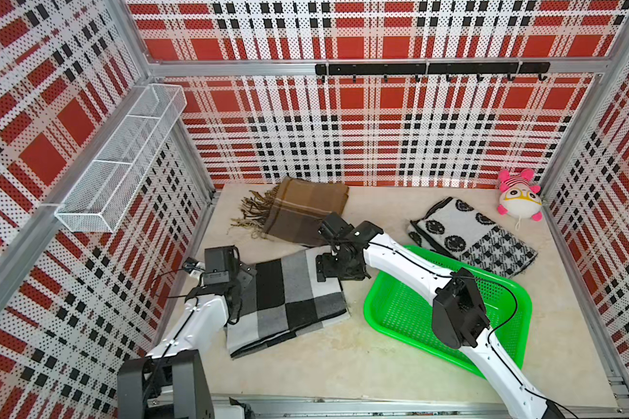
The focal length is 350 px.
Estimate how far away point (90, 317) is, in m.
0.737
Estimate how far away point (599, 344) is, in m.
0.913
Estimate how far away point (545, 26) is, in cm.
86.0
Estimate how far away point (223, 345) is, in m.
0.877
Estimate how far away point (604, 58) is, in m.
0.914
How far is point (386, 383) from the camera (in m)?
0.836
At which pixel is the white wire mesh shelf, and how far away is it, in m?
(106, 190), 0.721 m
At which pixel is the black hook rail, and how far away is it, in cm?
(385, 70), 89.9 cm
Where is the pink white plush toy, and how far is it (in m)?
(520, 198), 1.110 m
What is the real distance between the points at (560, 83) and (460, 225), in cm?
47.4
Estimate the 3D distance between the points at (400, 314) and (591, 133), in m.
0.761
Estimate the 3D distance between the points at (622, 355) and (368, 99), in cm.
96.2
